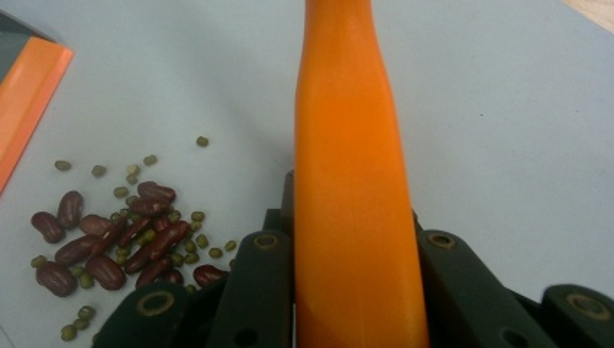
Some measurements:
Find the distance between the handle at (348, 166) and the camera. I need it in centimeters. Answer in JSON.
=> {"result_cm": 7.2}
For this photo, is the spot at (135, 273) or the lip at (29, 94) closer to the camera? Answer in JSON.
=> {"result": "spot at (135, 273)"}
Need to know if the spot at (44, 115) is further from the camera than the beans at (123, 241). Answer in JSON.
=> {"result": true}
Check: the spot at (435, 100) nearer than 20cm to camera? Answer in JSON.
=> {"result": true}
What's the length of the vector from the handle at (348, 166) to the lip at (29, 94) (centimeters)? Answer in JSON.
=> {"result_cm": 15.3}
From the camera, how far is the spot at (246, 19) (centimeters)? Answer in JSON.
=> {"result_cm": 16.3}
